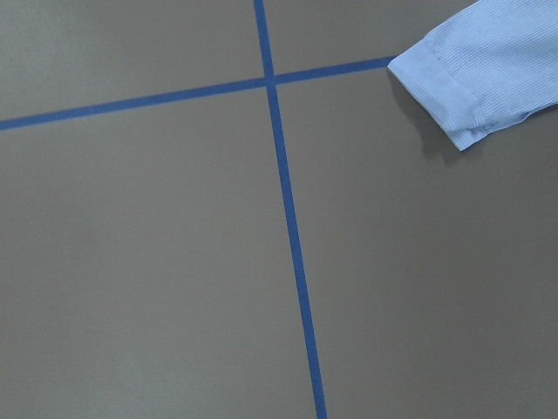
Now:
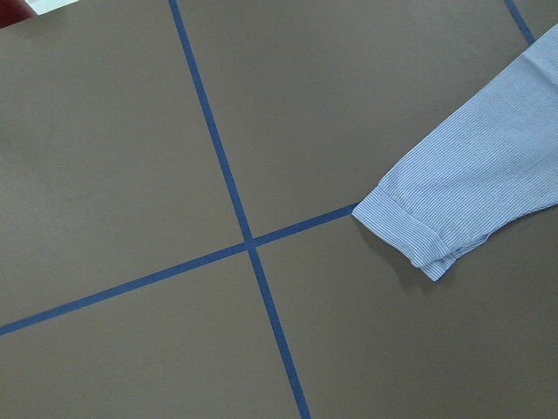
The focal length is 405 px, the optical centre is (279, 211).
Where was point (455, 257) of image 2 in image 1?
[487, 132]
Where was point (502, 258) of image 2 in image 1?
[536, 142]
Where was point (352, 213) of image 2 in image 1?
[388, 65]
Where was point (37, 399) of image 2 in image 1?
[23, 202]
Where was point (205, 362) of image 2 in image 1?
[203, 194]
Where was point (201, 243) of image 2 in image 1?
[217, 69]
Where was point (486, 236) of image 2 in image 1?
[527, 114]
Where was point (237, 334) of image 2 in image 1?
[241, 172]
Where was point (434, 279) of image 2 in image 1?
[461, 149]
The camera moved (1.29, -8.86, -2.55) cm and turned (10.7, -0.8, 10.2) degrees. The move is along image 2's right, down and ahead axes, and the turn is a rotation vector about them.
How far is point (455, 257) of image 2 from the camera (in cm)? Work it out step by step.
Match in image 1: (487, 132)
Lens distortion: small
Without the rotation = (487, 132) rotated by (-10.7, 0.8, -10.2) degrees = (478, 173)
Shift in y = 173 − 257 = -84 px
Pixels from centre = 173 − 211 = -38 px
Depth = (focal length × move down − pixels from centre × move ahead) / shift = (405 × (-8.86) − (-38) × (-2.55)) / (-84) = (-3588.3 − 96.9) / (-84) = -3685.2 / (-84) = 43.9 cm
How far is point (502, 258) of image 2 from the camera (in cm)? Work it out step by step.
Match in image 1: (536, 142)
Lens distortion: small
Without the rotation = (536, 142) rotated by (-10.7, 0.8, -10.2) degrees = (528, 174)
Shift in y = 174 − 258 = -84 px
Pixels from centre = 174 − 211 = -37 px
Depth = (focal length × move down − pixels from centre × move ahead) / shift = (405 × (-8.86) − (-37) × (-2.55)) / (-84) = (-3588.3 − 94.35) / (-84) = -3682.65 / (-84) = 43.8 cm
